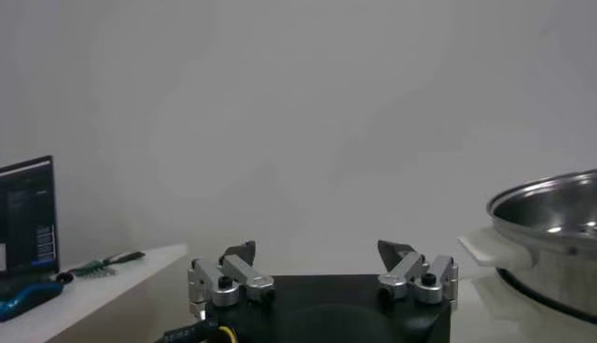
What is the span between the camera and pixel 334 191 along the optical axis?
68.6 centimetres

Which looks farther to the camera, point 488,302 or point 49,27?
point 49,27

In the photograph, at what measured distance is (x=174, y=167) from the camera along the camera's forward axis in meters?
0.75

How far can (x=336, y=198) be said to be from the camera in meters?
0.69

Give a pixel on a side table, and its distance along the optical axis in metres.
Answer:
(90, 290), 0.466 metres

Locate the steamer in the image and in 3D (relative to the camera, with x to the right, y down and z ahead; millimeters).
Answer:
(549, 238), at (214, 55, 260)

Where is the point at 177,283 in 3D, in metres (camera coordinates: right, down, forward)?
(-0.315, 0.278, 0.775)

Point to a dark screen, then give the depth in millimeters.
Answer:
[26,219], 643 millimeters

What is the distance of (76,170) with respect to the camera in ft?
2.61

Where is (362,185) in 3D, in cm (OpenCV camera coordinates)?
(13.4, 2.5, 67.5)

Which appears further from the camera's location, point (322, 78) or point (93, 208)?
point (93, 208)

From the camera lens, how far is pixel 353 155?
67.2 centimetres

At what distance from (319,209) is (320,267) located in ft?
0.45

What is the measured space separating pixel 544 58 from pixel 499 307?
0.53m

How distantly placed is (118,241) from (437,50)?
2.900 ft

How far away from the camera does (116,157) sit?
0.77 meters

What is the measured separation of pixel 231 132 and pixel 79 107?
1.376 ft

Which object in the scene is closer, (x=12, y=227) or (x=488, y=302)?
(x=488, y=302)

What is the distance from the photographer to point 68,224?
2.659 ft

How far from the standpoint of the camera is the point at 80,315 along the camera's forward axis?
391 millimetres
